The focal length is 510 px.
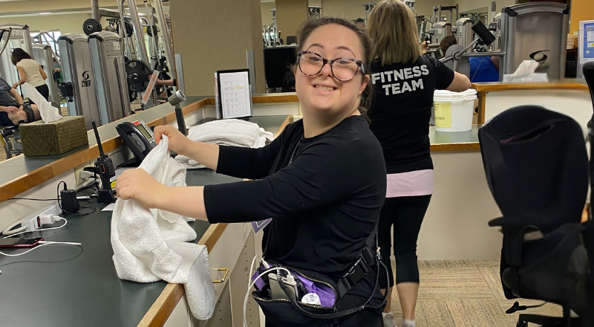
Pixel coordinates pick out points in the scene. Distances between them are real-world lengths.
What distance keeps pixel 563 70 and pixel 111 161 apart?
4302mm

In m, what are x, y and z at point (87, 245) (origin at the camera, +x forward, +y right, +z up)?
(1.34, -0.55, -0.22)

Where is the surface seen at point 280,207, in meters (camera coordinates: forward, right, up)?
(1.00, -0.03, -0.09)

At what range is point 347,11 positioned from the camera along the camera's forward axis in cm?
1666

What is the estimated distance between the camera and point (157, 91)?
22.8ft

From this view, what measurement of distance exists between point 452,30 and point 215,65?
830cm

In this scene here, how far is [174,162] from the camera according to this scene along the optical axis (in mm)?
1439

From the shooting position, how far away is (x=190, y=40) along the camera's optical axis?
3840mm

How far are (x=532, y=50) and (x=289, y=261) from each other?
4161mm

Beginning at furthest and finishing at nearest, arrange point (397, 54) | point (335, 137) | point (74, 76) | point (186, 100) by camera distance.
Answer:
point (74, 76) → point (186, 100) → point (397, 54) → point (335, 137)

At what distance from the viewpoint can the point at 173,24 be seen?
3.83m

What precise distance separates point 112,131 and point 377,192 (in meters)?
1.55

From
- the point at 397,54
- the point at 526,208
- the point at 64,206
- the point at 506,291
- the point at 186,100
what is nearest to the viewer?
the point at 526,208

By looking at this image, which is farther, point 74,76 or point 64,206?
point 74,76

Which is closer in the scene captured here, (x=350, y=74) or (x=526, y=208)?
(x=526, y=208)

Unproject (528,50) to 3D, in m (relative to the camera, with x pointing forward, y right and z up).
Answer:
(4.50, 2.04, 1.00)

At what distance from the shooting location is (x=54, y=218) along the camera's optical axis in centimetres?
154

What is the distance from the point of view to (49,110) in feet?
5.74

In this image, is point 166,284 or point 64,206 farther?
point 64,206

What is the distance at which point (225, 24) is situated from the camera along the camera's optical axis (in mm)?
3797

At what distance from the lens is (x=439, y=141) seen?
9.98 ft

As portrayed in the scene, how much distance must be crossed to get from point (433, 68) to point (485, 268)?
146 cm

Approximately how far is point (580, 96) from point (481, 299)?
1312 mm
